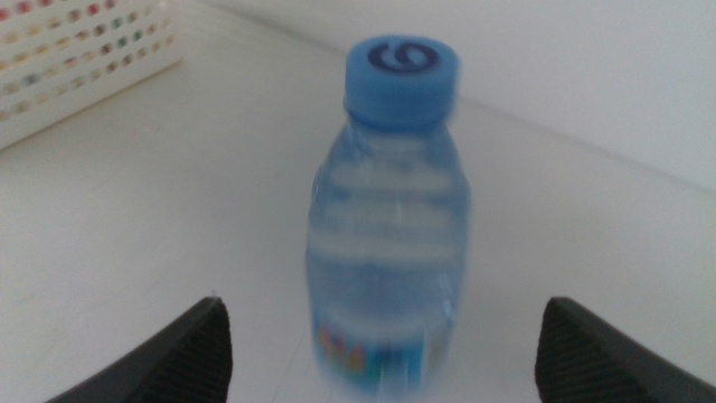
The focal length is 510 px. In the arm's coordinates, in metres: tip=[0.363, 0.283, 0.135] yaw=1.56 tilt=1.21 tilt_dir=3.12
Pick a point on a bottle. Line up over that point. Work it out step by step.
Bottle: pixel (392, 343)
Where the gripper would land: below the picture
Gap right in the picture ≈ 0.008 m
Gap up in the picture ≈ 0.050 m
Picture right, in the arm's axes = (cos(yaw), sin(yaw)) = (cos(1.56), sin(1.56)) = (0.011, 1.000)
Picture up, in the arm's axes = (-sin(yaw), cos(yaw)) = (-1.000, 0.011)
Move = gap right × picture right + gap up × picture up = 0.008 × (0.011, 1.000) + 0.050 × (-1.000, 0.011) = (-0.050, 0.009) m
New position = tip + move = (0.363, 0.283) + (-0.050, 0.009) = (0.313, 0.292) m
Distance to move = √((-0.050)² + 0.009²) = 0.051 m
Lined up already (within 0.02 m)? 0.051 ≥ 0.02, so no
